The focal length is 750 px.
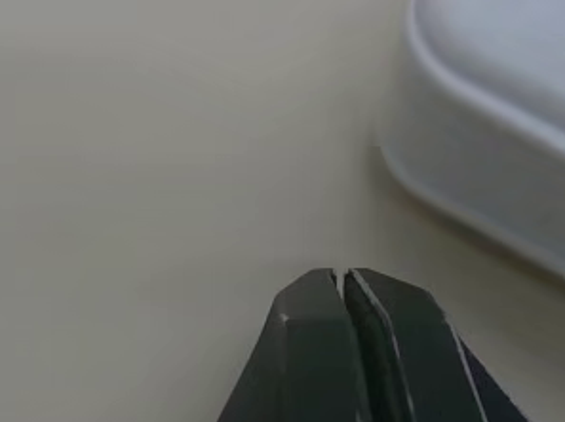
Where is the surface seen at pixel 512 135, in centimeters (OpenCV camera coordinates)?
(2.9, -0.9, 9.5)

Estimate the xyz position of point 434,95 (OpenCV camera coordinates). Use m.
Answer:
(0.020, -0.015, 0.099)

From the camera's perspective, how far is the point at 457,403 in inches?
2.55

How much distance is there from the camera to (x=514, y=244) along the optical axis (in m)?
0.11

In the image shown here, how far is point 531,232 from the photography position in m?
0.11

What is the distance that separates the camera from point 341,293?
0.264 feet

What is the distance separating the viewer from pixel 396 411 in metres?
0.06

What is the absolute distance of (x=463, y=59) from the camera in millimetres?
96

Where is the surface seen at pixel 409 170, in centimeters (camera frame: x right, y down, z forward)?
(1.9, -0.6, 11.1)

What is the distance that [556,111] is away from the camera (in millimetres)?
92

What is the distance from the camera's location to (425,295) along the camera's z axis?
0.258 ft

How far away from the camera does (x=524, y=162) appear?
0.319 ft
